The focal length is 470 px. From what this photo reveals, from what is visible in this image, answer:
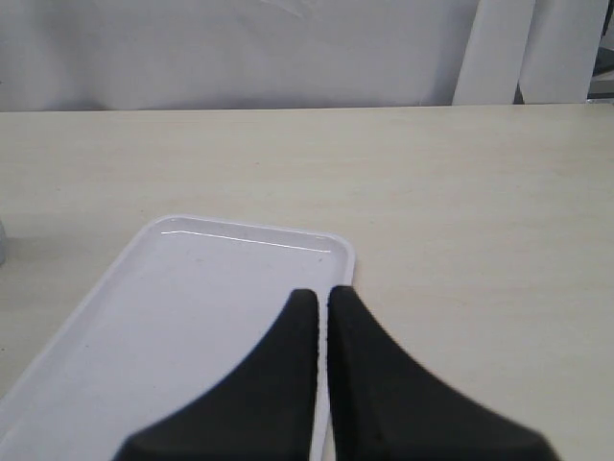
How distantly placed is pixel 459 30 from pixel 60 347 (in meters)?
0.633

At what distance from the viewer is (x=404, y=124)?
2.189 feet

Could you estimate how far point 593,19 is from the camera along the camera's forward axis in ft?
2.169

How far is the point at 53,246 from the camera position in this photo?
427 mm

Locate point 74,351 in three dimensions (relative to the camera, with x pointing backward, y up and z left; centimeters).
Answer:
(-33.4, -9.8, 16.2)

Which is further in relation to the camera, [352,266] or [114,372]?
[352,266]

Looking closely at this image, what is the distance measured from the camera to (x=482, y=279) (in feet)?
1.327

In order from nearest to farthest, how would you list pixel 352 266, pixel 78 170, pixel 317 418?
pixel 317 418
pixel 352 266
pixel 78 170

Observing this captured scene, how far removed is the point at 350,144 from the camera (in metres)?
0.611

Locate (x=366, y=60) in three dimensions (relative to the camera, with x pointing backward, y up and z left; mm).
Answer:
(-694, 220, -88)

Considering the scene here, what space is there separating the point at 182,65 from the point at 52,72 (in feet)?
0.574

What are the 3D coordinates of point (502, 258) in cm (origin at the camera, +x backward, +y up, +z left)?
(-42.8, -4.3, -17.7)

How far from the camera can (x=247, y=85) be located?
69.8 cm

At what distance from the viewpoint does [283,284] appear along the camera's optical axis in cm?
39.4

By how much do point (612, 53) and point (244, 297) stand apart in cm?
70.7

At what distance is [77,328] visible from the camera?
34.3cm

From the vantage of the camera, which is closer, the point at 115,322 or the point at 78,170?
the point at 115,322

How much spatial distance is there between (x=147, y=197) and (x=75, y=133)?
0.653 feet

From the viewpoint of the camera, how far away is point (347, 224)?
46.5 centimetres

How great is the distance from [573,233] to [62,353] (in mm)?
452

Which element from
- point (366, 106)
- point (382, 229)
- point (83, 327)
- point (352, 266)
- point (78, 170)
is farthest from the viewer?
point (366, 106)

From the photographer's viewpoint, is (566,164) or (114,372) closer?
(114,372)

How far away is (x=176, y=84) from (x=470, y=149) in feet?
1.371
